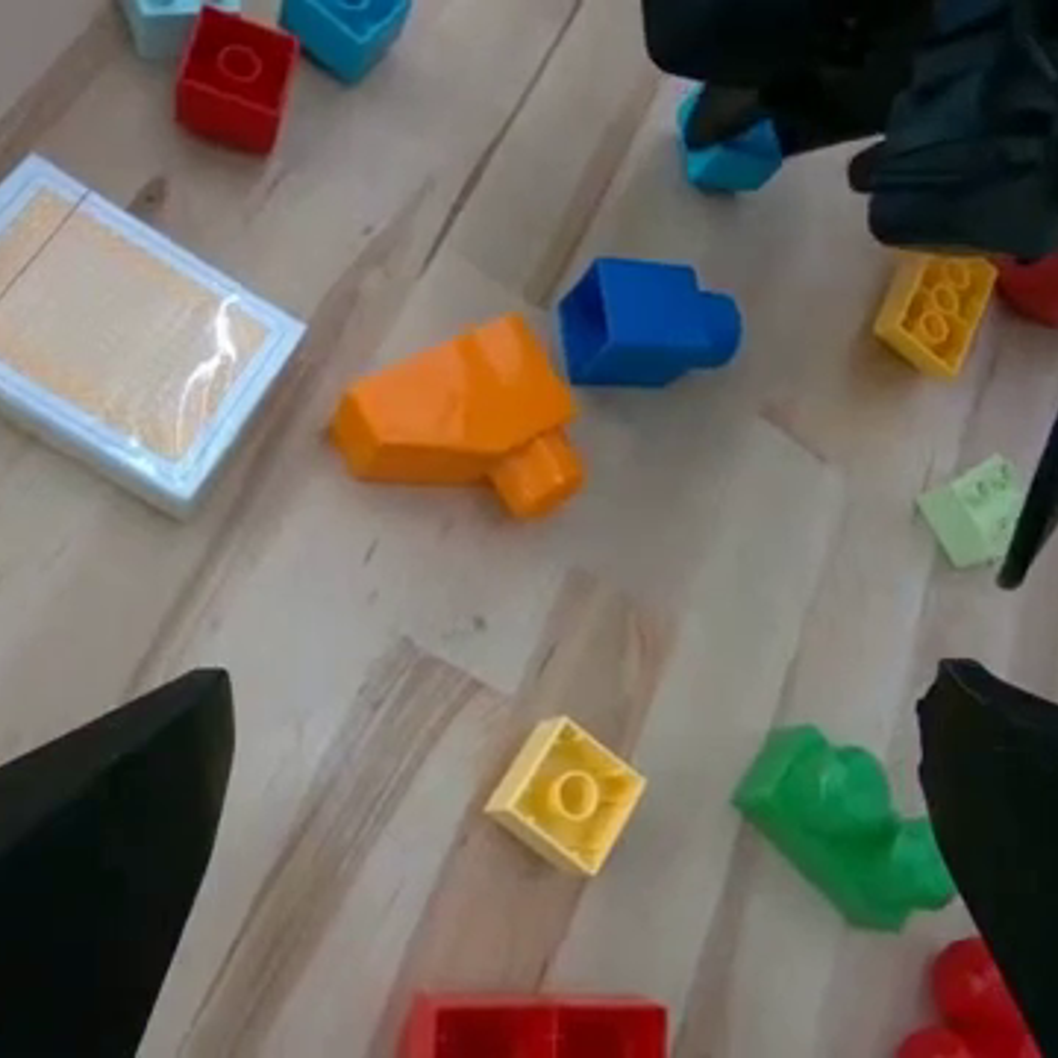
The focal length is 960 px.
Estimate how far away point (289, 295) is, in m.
0.303
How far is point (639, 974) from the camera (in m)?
0.282
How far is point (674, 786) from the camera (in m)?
0.303
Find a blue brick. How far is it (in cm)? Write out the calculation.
Location: (648, 327)
Opposite edges: (559, 323), (739, 323)
Apparent size = 739 - 559 = 180 px
True size ≈ 6.2 cm
Depth = focal length · true size / apparent size = 960 · 6.2 / 180 = 33.1 cm
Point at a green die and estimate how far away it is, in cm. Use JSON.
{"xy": [968, 509], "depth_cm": 35.6}
